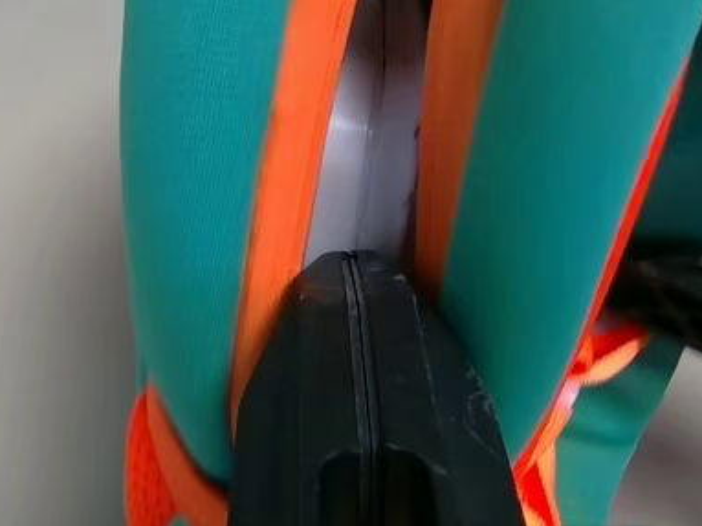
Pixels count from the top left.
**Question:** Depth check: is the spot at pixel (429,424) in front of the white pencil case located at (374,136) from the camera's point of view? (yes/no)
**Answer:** Yes

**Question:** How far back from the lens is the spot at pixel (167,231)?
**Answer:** Maybe 0.096 m.

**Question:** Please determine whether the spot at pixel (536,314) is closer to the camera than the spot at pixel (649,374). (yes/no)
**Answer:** Yes

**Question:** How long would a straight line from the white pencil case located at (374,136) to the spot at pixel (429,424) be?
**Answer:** Just about 0.053 m.

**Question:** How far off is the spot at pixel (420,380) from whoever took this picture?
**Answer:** I'd say 0.087 m.

